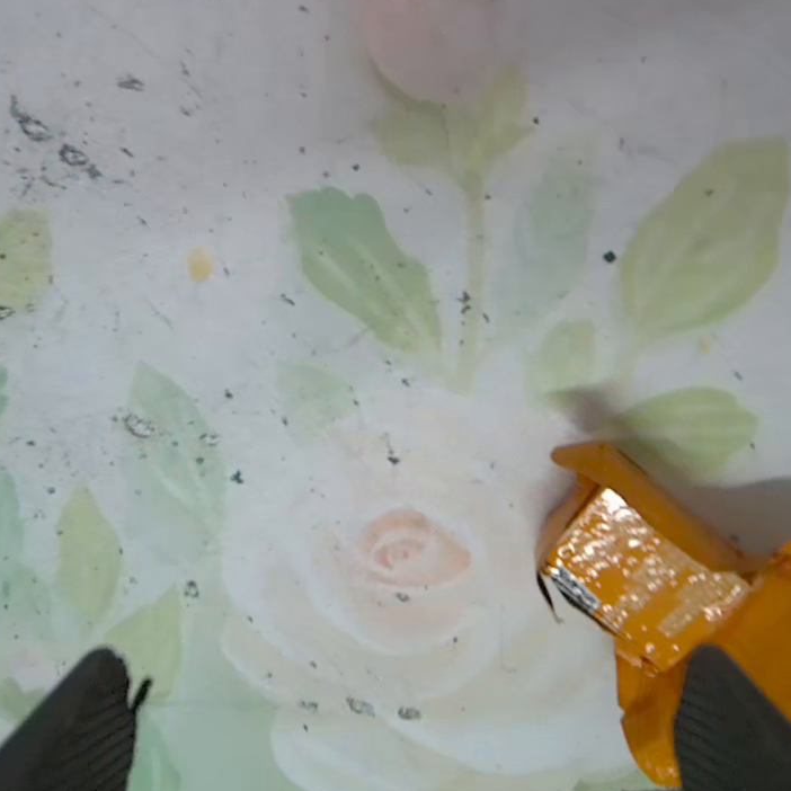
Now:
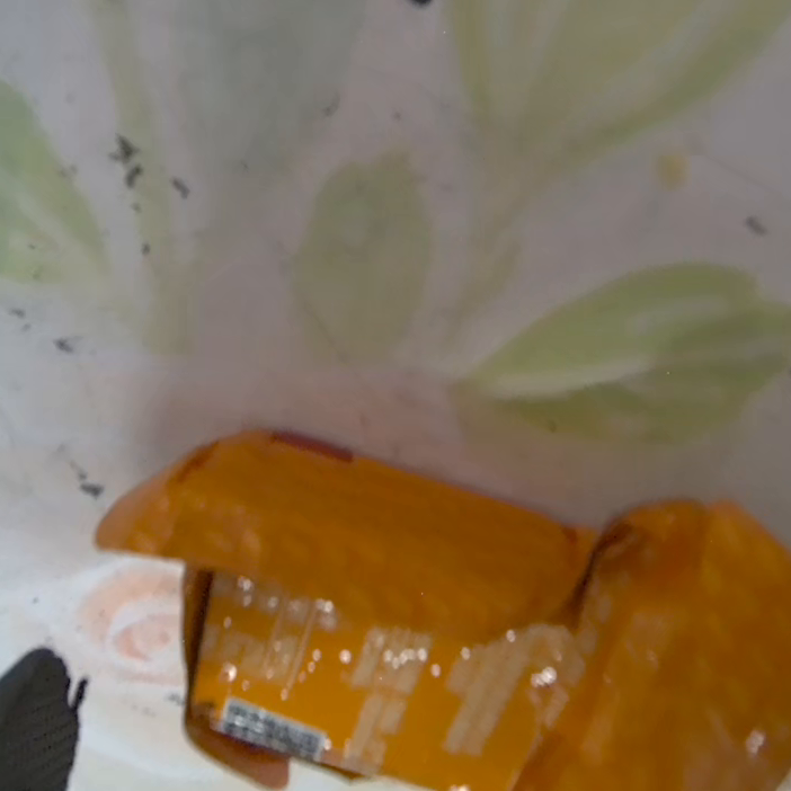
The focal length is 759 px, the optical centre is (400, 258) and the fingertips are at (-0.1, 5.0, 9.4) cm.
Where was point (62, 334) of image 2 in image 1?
[406, 376]
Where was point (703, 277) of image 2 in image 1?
[714, 394]
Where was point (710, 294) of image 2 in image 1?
[716, 402]
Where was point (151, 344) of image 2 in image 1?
[450, 388]
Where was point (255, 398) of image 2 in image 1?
[495, 422]
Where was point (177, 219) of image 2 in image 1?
[480, 331]
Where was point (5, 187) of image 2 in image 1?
[402, 304]
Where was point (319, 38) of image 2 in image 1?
[563, 267]
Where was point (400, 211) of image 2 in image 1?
[583, 344]
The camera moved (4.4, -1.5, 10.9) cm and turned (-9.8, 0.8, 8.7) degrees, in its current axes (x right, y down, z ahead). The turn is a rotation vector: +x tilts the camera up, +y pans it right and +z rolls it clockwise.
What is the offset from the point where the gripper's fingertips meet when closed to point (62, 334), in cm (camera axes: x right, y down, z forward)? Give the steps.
In image 1: (406, 376)
Lens distortion: small
Corrected for the turn = (406, 376) rotated by (9.8, -0.8, -8.7) degrees = (403, 244)
Disparity in x = 403 - 62 = 341 px
Pixels from centre = 403 - 400 = 3 px
Depth = (focal length * move right - pixels from centre * move ahead) / disparity = (759 * 4.4 - 3 * 10.9) / 341 = (3339.6 - 32.7) / 341 = 3306.9 / 341 = 9.7 cm
Right of the camera = (x - centre x) * depth / focal length = (62 - 400) * 9.7 / 759 = -4.3 cm
Down from the camera = (y - centre y) * depth / focal length = (334 - 258) * 9.7 / 759 = 1.0 cm
Offset = (right, down, depth) - fingertips = (-4.3, 1.0, 9.7) - (-0.1, 5.0, 9.4) = (-4.2, -4.0, 0.3) cm
If I closed now, would that point be between the fingertips? no
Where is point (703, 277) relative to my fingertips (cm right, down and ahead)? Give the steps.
In image 1: (714, 394)
Lens distortion: small, but non-square pixels can throw off triangulation
Depth ~ 8.2 cm
Right of the camera = (x - centre x) * depth / focal length = (703 - 400) * 8.2 / 759 = 3.3 cm
Down from the camera = (y - centre y) * depth / focal length = (277 - 258) * 8.2 / 759 = 0.2 cm
Offset = (right, down, depth) - fingertips = (3.3, 0.2, 8.2) - (-0.1, 5.0, 9.4) = (3.4, -4.8, -1.2) cm
If I closed now, would that point be between the fingertips? no
